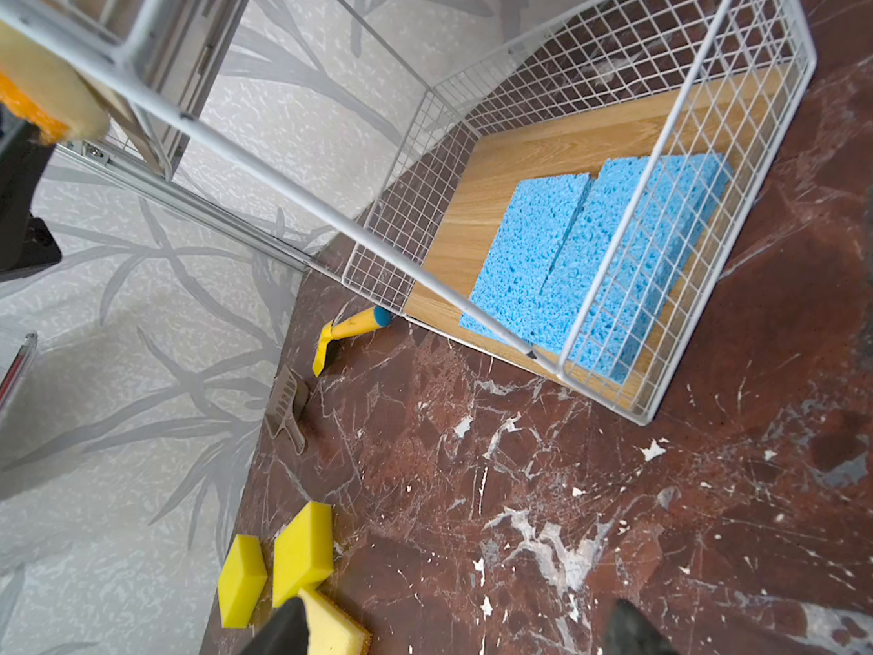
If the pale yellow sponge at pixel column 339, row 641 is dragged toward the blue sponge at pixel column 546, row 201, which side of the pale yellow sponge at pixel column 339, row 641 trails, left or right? Left
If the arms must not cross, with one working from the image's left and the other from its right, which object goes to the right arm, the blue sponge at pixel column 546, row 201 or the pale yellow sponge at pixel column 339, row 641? The blue sponge
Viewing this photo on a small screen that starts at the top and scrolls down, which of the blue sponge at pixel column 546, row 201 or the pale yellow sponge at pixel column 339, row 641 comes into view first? The blue sponge
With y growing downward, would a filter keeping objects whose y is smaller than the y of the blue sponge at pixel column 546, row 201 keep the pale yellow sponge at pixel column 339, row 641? No
